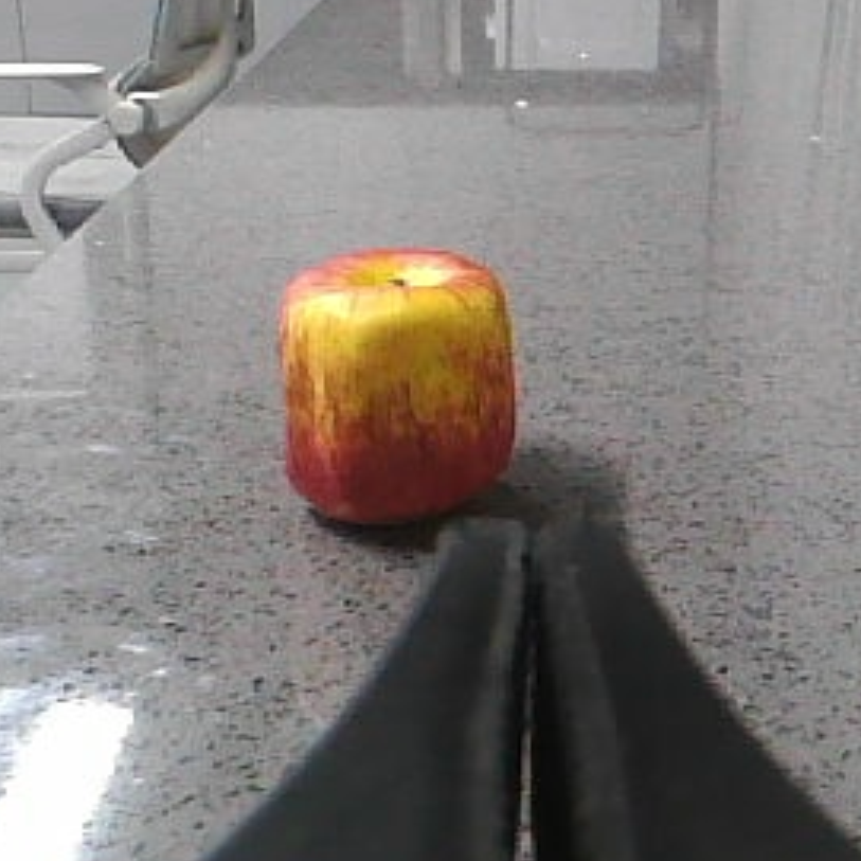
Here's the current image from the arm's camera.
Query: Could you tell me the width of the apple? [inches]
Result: 2.3 inches.
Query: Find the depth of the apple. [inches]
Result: 15.6 inches.
